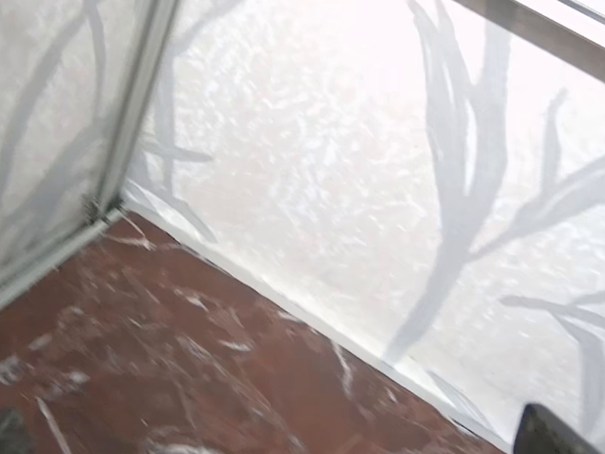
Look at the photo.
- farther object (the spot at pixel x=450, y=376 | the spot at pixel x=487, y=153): spot at pixel x=450, y=376
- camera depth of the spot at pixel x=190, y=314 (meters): 0.502
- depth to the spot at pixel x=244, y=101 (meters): 0.525
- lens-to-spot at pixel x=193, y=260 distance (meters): 0.562
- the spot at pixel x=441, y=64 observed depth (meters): 0.463
